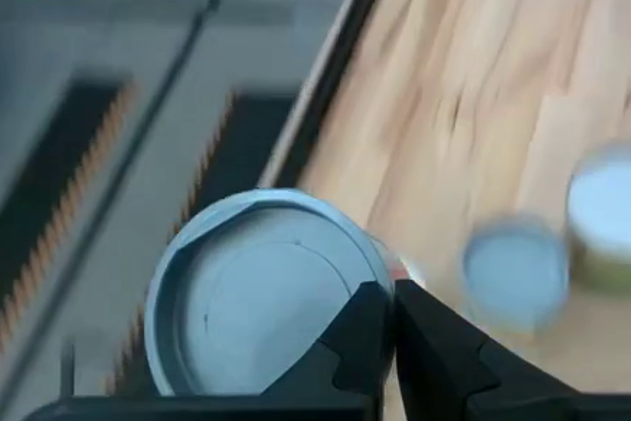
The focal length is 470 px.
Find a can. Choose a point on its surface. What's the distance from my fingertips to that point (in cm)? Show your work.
Where the fingertips would meet: at (387, 302), depth ≈ 11.0 cm
Can: at (268, 261), depth ≈ 12.1 cm
Forward = object depth − fingertip depth = 12.1 − 11.0 = 1.1 cm
Right of the fingertips ≈ -3.0 cm
Down from the fingertips ≈ -0.8 cm
Total distance = √(forward² + right² + down²) = √(1.1² + (-3.0)² + (-0.8)²) = 3.3 cm
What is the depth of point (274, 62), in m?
1.860
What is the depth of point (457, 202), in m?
0.446
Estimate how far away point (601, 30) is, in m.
0.462
